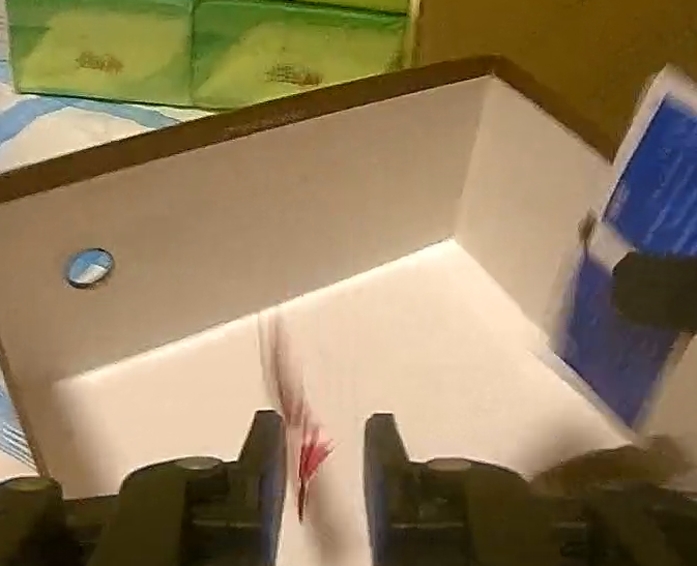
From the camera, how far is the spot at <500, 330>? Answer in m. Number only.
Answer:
0.379
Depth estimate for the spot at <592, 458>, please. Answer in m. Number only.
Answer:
0.324
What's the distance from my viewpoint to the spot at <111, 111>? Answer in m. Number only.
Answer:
0.482
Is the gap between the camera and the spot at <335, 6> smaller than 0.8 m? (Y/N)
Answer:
Y.
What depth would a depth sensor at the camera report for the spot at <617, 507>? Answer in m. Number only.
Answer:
0.090
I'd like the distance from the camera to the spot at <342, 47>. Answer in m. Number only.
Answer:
0.461
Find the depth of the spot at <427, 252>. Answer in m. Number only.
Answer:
0.410
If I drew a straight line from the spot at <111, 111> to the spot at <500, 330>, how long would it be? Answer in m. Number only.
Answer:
0.287
